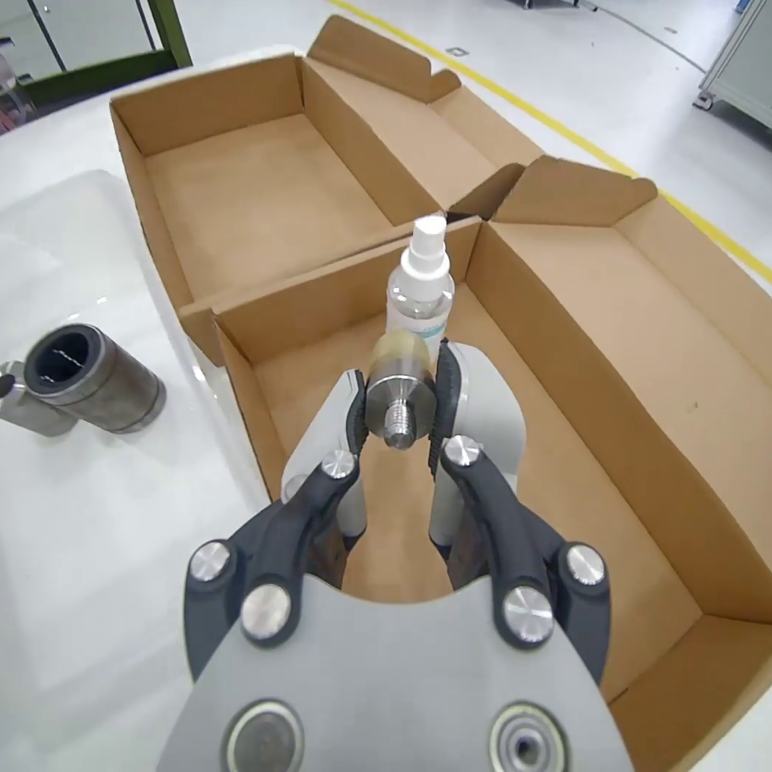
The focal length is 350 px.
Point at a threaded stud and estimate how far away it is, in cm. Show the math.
Position in the image: (395, 395)
Edge pixels: (366, 390), (432, 390)
Size in pixels = 432 - 366 = 66 px
True size ~ 2.2 cm
Distance = focal length * true size / size in pixels = 350 * 2.2 / 66 = 11.7 cm
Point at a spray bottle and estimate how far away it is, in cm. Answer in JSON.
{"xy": [419, 287], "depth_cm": 18.6}
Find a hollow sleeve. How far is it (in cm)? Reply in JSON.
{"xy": [93, 380], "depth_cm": 19.8}
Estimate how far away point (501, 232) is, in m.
0.269
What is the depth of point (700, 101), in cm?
193.5
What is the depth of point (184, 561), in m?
0.217
